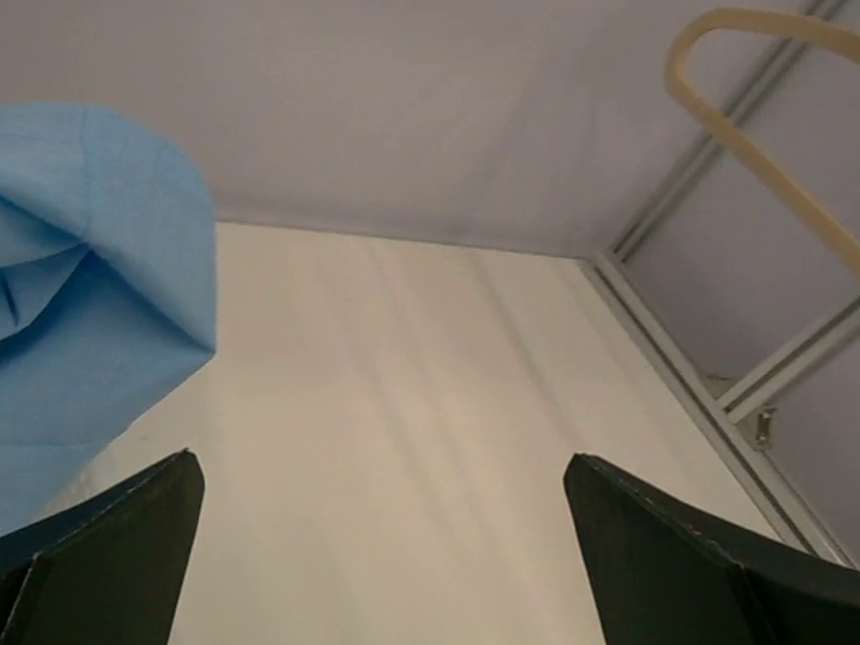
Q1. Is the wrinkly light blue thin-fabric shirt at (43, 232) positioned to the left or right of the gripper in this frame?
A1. Left

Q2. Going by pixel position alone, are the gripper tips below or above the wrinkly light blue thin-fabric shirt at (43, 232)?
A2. Below

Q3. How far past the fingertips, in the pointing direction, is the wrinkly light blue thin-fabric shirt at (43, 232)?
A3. 112 mm

